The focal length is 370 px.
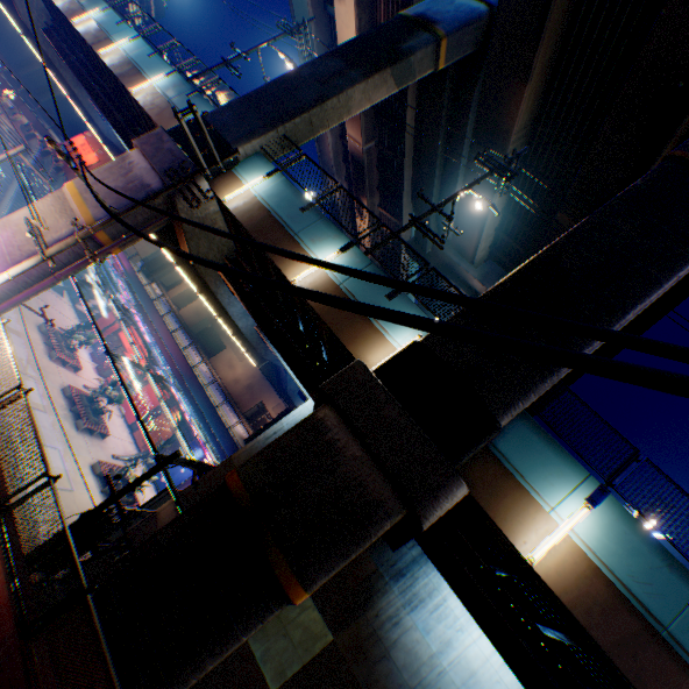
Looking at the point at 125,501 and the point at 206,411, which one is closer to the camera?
the point at 125,501

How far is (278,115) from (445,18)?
31.1 feet

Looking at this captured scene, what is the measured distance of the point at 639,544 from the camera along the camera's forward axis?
7945mm

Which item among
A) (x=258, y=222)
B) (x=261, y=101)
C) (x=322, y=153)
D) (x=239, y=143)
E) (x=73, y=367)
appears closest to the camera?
(x=258, y=222)

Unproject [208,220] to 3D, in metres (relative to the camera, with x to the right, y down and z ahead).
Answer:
(-5.59, -5.09, 15.65)

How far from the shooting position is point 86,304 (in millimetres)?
22509

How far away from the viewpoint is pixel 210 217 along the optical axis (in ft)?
51.1

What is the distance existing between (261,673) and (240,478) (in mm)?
11552

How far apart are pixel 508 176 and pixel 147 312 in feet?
119

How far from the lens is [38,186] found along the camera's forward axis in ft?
131

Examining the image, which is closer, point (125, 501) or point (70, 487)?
point (70, 487)

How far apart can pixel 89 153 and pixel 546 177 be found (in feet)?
164

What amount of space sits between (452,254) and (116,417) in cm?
3149

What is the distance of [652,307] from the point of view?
711 inches

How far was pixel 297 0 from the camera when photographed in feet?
87.2

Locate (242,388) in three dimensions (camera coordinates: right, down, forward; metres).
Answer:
(-15.43, 6.75, 56.71)

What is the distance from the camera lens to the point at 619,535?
8.06 metres

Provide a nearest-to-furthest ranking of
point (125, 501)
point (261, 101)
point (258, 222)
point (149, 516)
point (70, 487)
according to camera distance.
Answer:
point (258, 222) < point (261, 101) < point (149, 516) < point (70, 487) < point (125, 501)

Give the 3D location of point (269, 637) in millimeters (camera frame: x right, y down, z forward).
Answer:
(-3107, 12184, 15162)

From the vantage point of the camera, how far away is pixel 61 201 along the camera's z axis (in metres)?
14.6

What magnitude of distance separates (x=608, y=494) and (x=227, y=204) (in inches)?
593

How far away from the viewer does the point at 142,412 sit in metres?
33.7

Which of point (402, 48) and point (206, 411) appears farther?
point (206, 411)
